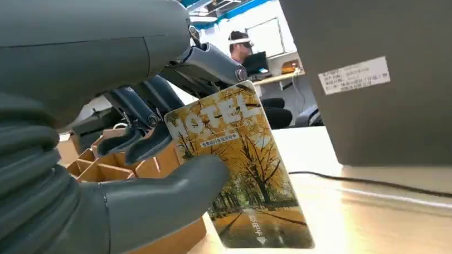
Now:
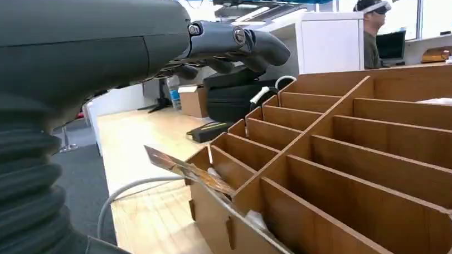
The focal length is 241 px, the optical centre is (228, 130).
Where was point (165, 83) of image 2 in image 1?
hidden
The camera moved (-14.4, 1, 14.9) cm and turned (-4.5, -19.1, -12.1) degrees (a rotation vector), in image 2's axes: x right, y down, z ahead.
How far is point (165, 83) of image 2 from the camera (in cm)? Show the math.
Match in image 1: hidden, so can't triangulate
Estimated depth: about 124.2 cm
